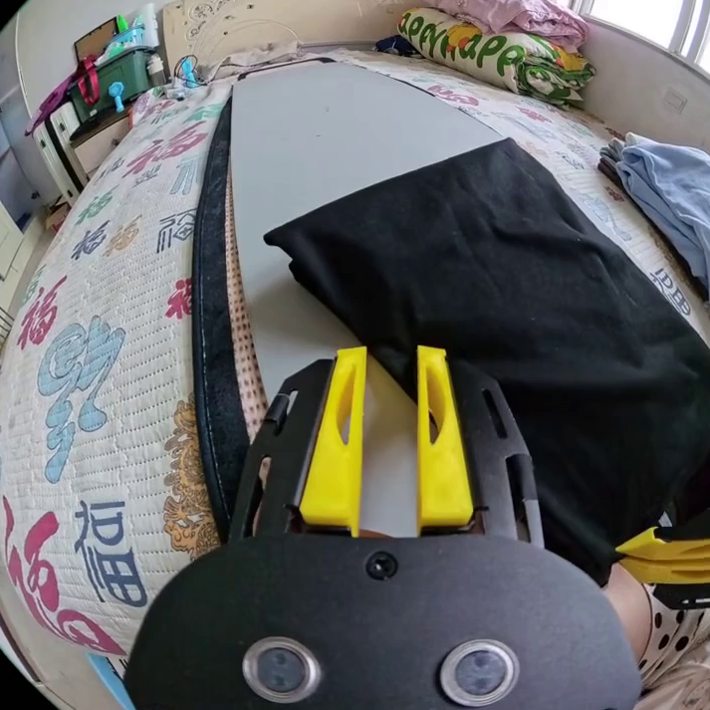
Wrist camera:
The spot at <377, 298> appears at a camera distance of 24.9 centimeters.
Measured from the camera, the spot at <411, 335> is 24.1 centimeters away.
The distance between the lens and the spot at <152, 301> is 32.8 centimeters.
